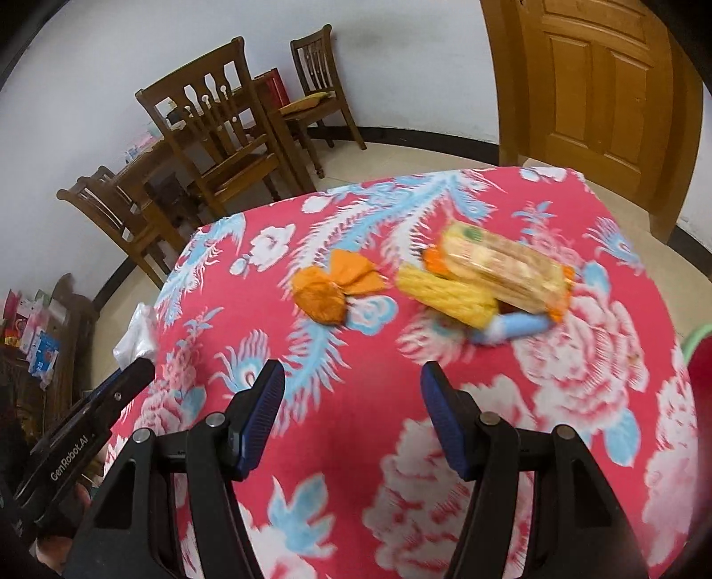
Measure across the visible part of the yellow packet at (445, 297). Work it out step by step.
Actual size ≈ 1.7 cm
Endpoints: (440, 312), (452, 280)
Size in pixels = √((452 − 440)² + (312 − 280)²) = 34 px
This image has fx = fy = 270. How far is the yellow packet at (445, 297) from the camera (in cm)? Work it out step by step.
Distance from the camera = focal length × actual size ÷ size in pixels = 270 × 1.7 ÷ 34 = 13.5 cm
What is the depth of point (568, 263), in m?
0.173
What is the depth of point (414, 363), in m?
0.170
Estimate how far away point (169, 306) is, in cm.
29.2
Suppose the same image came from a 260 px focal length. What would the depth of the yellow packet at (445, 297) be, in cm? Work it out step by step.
Distance from the camera = focal length × actual size ÷ size in pixels = 260 × 1.7 ÷ 34 = 13.0 cm
